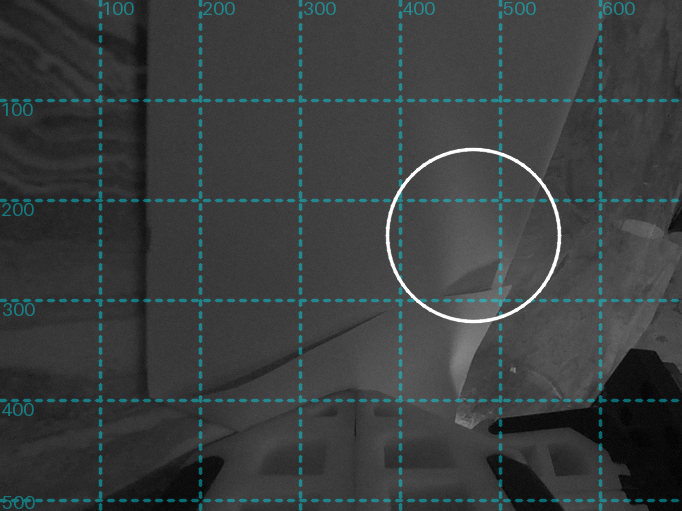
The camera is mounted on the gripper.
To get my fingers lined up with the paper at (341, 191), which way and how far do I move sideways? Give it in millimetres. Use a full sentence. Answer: The arm's lateral step to align the jaws with the paper at (341, 191) is 2 mm to the left.
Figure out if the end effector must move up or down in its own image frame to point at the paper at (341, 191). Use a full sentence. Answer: In this camera frame, the fingers aim at the paper at (341, 191) once they move up.
